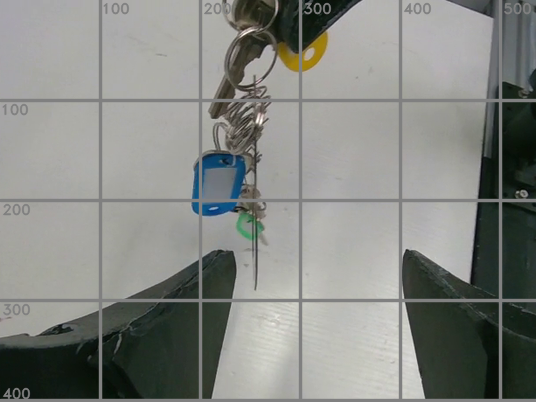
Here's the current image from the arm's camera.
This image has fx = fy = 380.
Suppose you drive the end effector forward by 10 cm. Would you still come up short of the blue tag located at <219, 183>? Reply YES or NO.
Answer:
NO
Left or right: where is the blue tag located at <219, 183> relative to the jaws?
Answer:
left
